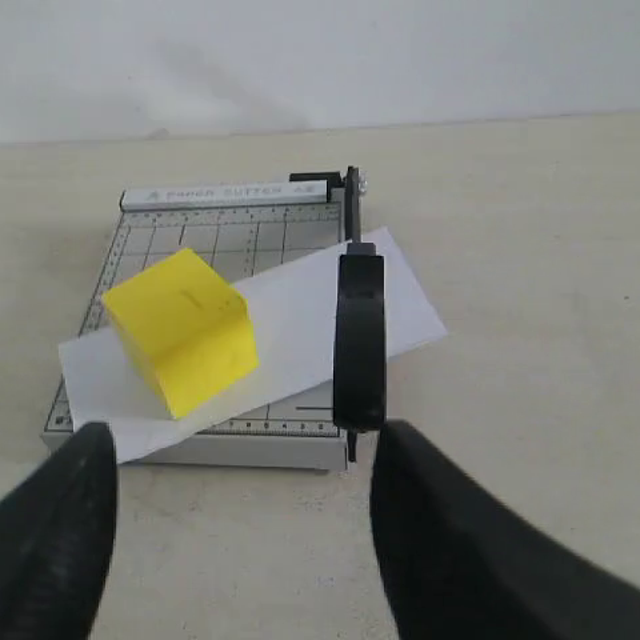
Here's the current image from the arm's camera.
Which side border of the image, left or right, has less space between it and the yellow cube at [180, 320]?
left
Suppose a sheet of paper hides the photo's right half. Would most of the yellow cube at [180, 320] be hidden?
no
